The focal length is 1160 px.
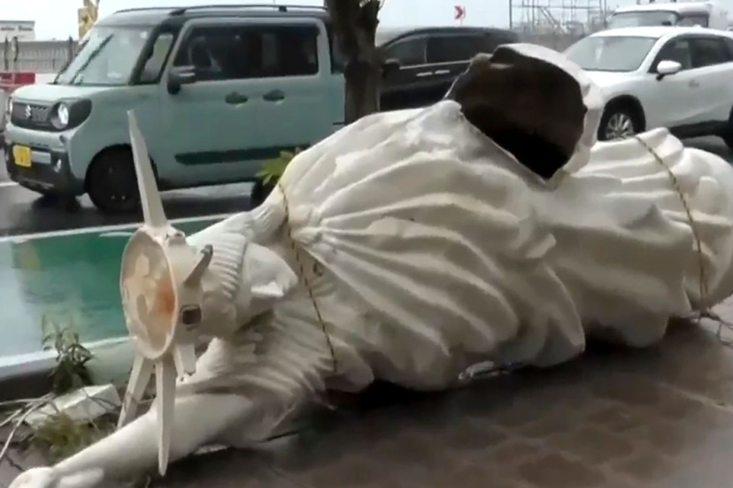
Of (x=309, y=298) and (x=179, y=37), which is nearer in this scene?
(x=309, y=298)

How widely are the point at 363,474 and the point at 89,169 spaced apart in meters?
6.45

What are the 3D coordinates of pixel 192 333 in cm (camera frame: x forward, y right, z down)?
(368, -55, 29)

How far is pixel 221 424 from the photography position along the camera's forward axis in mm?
4025

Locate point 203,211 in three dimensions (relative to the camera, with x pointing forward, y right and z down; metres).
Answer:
(10.07, -1.42, -0.28)

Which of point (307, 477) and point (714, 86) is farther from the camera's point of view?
point (714, 86)

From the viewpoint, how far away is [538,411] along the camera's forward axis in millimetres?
4690

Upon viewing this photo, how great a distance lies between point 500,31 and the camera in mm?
13038

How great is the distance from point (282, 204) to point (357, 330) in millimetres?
554

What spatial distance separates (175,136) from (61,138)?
97cm

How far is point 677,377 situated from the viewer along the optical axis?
507 cm

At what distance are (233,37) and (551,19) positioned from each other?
6.17 metres

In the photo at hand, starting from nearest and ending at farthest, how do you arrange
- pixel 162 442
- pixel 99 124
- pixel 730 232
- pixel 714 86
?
1. pixel 162 442
2. pixel 730 232
3. pixel 99 124
4. pixel 714 86

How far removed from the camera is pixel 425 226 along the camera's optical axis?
170 inches

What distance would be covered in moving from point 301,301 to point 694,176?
213cm

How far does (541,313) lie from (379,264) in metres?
0.77

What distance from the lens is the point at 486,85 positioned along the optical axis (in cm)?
469

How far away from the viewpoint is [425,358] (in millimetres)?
4330

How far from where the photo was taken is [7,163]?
1073cm

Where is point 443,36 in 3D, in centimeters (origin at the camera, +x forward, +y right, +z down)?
(1246, 82, -223)

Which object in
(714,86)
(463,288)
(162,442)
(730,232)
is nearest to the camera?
(162,442)

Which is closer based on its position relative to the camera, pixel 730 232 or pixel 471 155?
pixel 471 155

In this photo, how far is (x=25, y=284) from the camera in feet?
23.9
